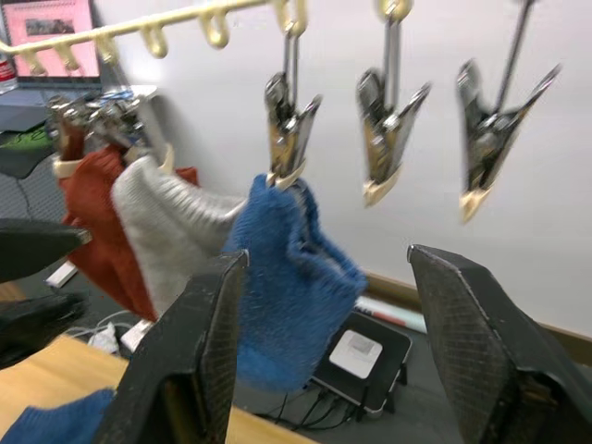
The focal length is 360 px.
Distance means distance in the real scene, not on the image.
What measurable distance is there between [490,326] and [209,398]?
50 mm

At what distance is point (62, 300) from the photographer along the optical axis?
14.5 cm

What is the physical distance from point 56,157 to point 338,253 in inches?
8.20

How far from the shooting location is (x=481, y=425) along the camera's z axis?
0.066m

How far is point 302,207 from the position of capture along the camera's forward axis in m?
0.198

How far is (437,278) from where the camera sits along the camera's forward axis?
85 millimetres

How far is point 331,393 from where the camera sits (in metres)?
0.919

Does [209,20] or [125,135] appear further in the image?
[125,135]

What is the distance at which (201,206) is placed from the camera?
241 millimetres

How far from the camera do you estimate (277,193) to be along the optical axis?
0.634 ft

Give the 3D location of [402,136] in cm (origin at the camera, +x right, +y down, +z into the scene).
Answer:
(4.7, -3.6, 15.6)

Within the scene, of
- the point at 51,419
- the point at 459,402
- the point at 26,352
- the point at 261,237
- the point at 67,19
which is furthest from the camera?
the point at 67,19

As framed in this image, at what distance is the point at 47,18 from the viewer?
1039 millimetres

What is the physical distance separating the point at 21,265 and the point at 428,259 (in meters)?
0.179

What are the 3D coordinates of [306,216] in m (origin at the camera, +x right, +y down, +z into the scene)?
(0.007, -0.002, 0.202)

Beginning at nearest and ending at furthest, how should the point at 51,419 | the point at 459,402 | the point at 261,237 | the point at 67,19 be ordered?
the point at 459,402, the point at 261,237, the point at 51,419, the point at 67,19

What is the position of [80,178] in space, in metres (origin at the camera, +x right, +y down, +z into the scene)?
(-0.149, -0.029, 0.250)

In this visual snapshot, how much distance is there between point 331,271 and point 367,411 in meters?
0.801

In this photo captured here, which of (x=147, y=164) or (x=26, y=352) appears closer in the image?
(x=26, y=352)

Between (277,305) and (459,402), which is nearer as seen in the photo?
(459,402)

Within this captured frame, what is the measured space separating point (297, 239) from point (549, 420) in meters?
0.150

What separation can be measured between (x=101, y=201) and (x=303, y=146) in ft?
0.510

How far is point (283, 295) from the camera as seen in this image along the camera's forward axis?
21.0 cm
